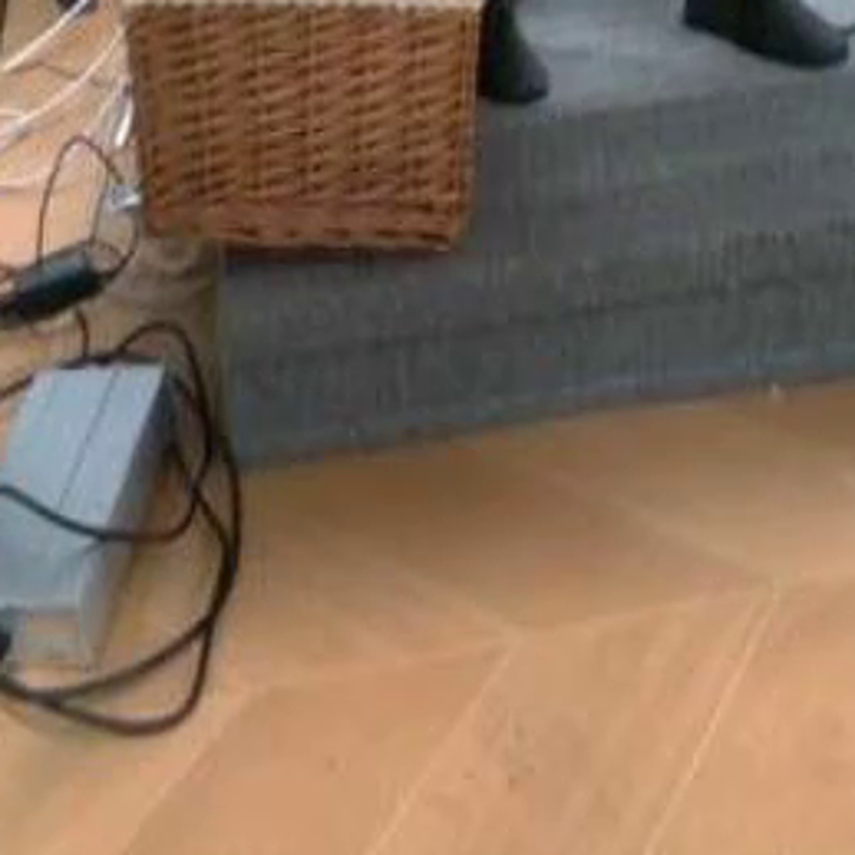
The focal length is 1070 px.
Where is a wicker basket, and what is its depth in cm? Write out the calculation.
Location: (305, 107)
Endpoints: (140, 109), (470, 118)
Size in pixels = √((470 − 140)² + (118 − 109)²) = 330 px
Physical size ≈ 27.9 cm
Depth = focal length × physical size / size in pixels = 1070 × 27.9 / 330 = 90.5 cm
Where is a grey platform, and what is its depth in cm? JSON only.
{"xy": [708, 219], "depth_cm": 93.3}
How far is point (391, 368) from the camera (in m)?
0.925
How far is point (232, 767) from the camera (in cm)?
72.6
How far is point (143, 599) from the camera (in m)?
0.849
